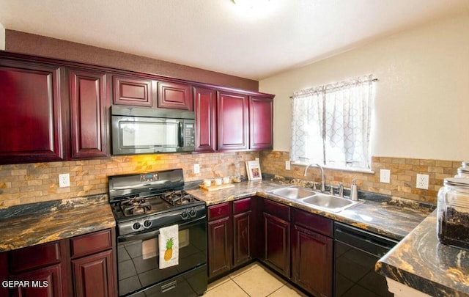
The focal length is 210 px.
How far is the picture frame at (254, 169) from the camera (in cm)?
329.7
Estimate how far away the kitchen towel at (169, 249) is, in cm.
188.8
